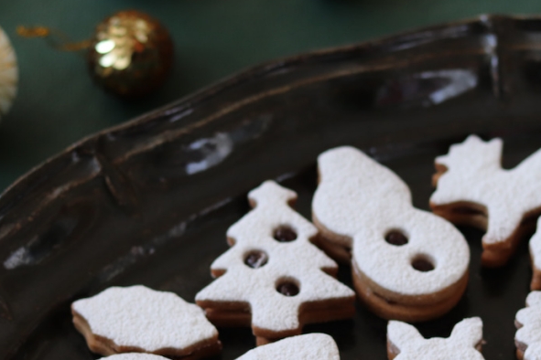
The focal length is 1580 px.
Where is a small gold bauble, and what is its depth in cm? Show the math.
Pixel: (130, 53)
Edge pixels: (111, 90), (150, 15)
Span in the image = √((150 - 111)² + (90 - 15)²) = 85 px
Actual span ≈ 2.8 cm
Depth = focal length · actual span / span in the image = 1580 · 2.8 / 85 = 52.0 cm
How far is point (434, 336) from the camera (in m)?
0.47
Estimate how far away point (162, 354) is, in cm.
46.2
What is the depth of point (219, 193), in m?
0.51
